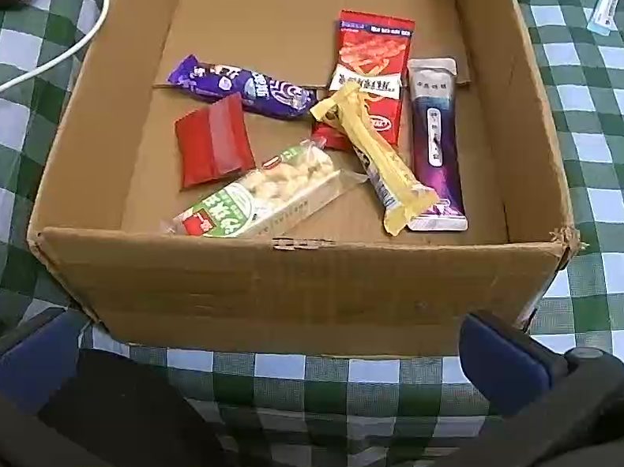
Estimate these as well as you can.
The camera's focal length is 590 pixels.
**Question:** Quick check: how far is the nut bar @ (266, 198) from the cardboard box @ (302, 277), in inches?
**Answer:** 3.8 inches

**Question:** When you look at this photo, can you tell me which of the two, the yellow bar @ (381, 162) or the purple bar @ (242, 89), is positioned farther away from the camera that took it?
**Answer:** the purple bar

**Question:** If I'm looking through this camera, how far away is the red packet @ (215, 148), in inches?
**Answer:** 16.3 inches

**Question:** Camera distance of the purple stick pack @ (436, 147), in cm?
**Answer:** 40.4 centimetres

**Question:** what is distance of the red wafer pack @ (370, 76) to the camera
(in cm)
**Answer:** 45.6 centimetres

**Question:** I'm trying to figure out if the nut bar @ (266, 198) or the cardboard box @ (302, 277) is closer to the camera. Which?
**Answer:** the cardboard box

